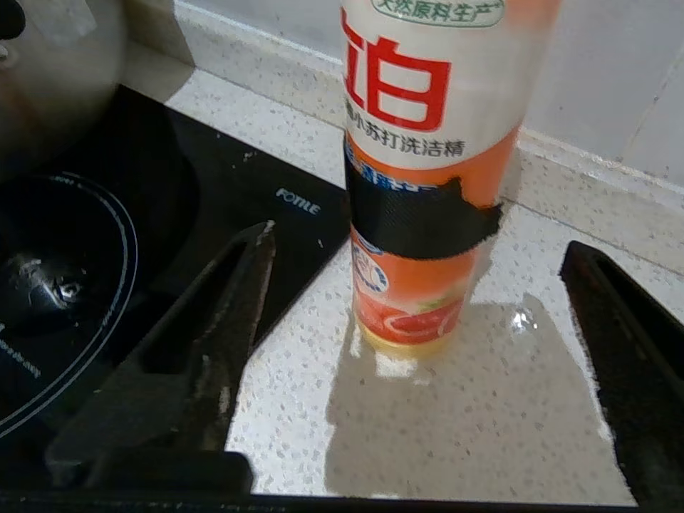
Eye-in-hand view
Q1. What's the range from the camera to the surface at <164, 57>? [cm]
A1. I'd say 39.8cm.

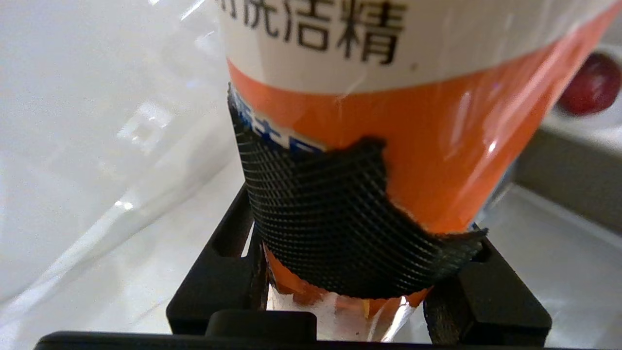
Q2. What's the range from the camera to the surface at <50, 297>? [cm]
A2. I'd say 34.6cm.

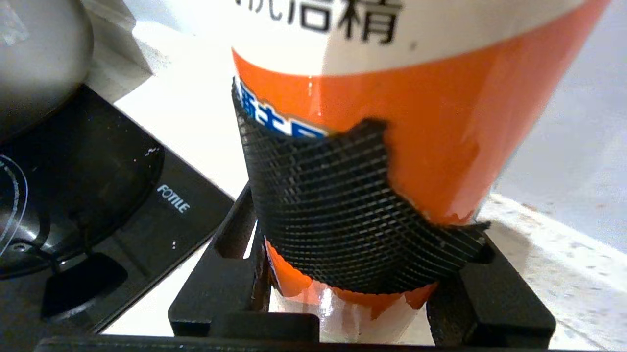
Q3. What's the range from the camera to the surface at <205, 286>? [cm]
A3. I'd say 7.9cm.

